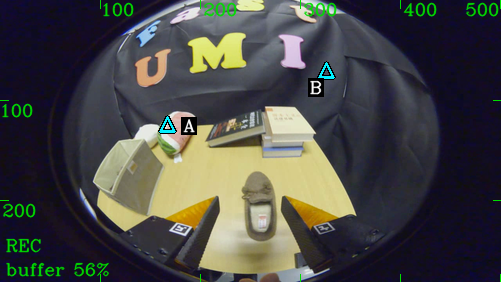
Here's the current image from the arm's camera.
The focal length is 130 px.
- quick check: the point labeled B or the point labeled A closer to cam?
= point labeled A
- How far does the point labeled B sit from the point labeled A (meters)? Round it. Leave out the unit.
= 1.02
